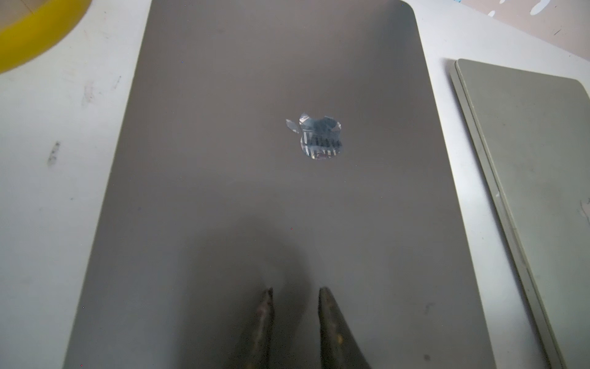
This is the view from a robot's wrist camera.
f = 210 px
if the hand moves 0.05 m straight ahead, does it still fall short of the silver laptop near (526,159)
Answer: Yes.
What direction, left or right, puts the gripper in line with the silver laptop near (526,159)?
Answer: Right.
